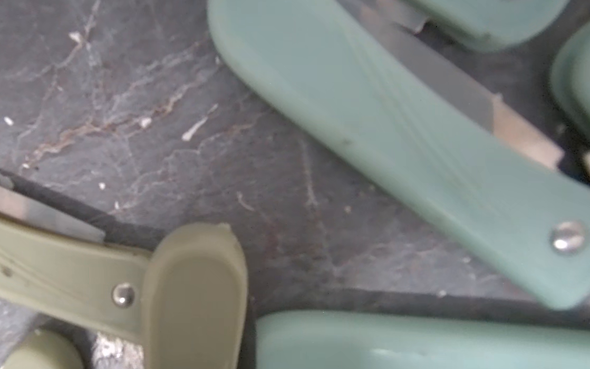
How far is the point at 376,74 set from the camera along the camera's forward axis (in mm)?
79

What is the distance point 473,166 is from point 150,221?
0.235 feet

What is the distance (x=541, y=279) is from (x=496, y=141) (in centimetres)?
2.8

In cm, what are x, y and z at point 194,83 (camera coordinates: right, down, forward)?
(-2.4, -2.2, 8.2)

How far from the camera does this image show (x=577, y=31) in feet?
0.295

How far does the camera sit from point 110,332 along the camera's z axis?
0.078m

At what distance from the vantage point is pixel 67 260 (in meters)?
0.078

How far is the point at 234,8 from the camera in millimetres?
76

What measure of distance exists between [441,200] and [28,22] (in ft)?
0.331

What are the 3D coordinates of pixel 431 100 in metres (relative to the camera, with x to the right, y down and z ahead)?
(0.026, -0.015, 0.082)

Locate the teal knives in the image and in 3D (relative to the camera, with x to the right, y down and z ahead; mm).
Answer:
[414,116], at (23, -12, 81)

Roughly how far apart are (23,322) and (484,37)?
126mm

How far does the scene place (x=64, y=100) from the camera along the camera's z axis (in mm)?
78

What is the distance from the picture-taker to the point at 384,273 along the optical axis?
9.1 centimetres

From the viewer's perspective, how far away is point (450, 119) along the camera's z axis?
83 millimetres
